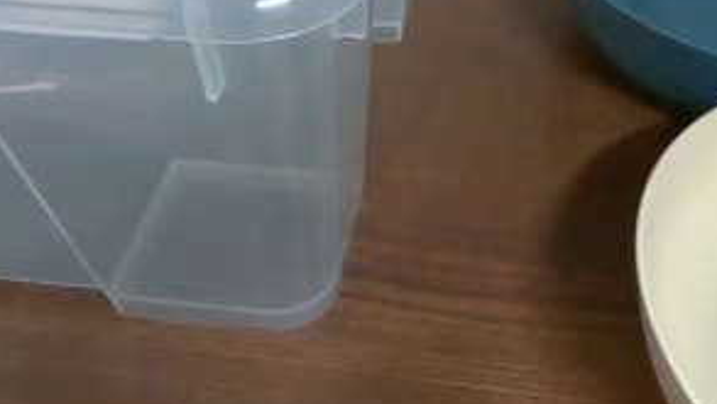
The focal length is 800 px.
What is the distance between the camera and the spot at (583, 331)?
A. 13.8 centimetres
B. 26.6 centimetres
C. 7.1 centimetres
B
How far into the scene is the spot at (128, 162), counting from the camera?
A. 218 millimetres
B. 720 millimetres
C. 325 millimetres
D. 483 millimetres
A
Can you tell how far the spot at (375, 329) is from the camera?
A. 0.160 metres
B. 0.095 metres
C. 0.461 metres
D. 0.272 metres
D
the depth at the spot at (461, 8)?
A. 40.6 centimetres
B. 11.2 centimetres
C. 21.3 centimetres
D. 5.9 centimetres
A
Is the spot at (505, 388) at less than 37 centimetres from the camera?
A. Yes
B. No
A
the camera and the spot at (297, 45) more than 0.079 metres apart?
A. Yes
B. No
A
